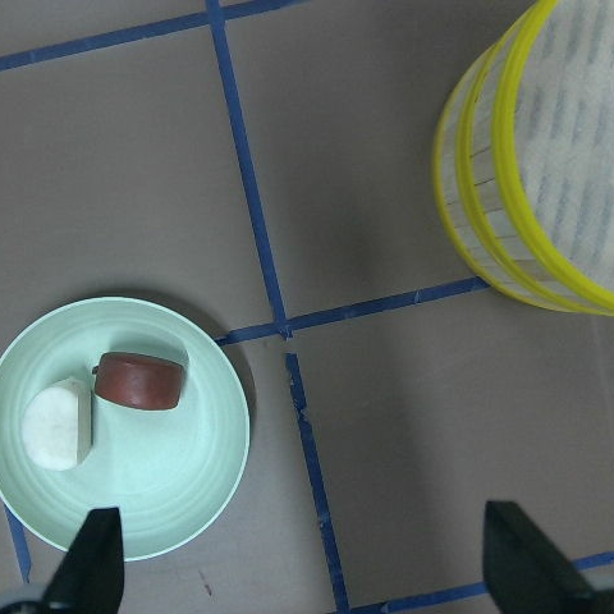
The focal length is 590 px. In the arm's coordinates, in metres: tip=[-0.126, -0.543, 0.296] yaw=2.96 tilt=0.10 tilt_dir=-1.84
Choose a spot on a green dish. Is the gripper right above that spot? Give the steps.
Green dish: at (168, 467)
Where the gripper would land: (269, 375)
Offset right in the picture ≈ -0.081 m
Offset up in the picture ≈ -0.072 m
Picture right, in the arm's axes = (cos(yaw), sin(yaw)) = (cos(2.96), sin(2.96)) = (-0.984, 0.181)
Picture up, in the arm's axes = (-sin(yaw), cos(yaw)) = (-0.181, -0.984)
Move = offset right × picture right + offset up × picture up = -0.081 × (-0.984, 0.181) + (-0.072) × (-0.181, -0.984) = (0.093, 0.056) m
Target = tip + move = (-0.126, -0.543) + (0.093, 0.056) = (-0.033, -0.487) m
Distance to move = √(0.093² + 0.056²) = 0.109 m
Lined up (within 0.02 m)? 0.109 ≥ 0.02, so no
